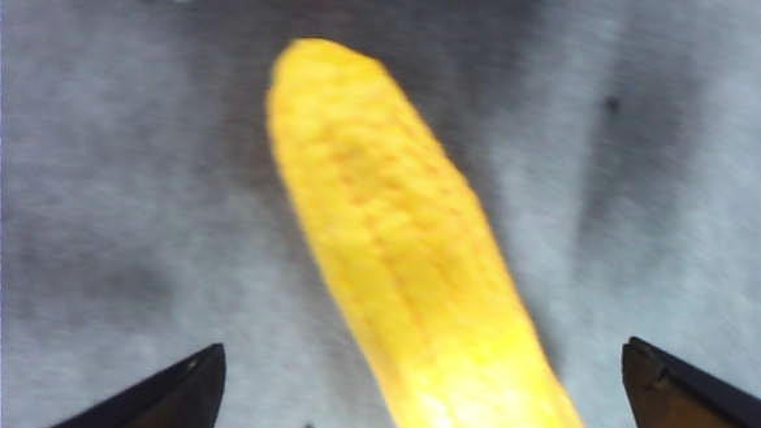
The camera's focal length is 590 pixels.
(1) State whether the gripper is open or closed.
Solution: It is open.
(2) Quick one: depth of the lumpy yellow vegetable near (x=429, y=358)? Roughly is fine.
Solution: The lumpy yellow vegetable near (x=429, y=358) sits about 12 cm away.
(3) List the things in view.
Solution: A corn-like yellow object, two dark gripper fingers, a grey surface.
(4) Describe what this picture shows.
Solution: A long yellow object that looks like a corn cob lies on a mottled grey surface, with dark gripper fingers at the lower left and right edges.
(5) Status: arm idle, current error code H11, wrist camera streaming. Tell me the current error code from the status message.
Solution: The current error code is H11.
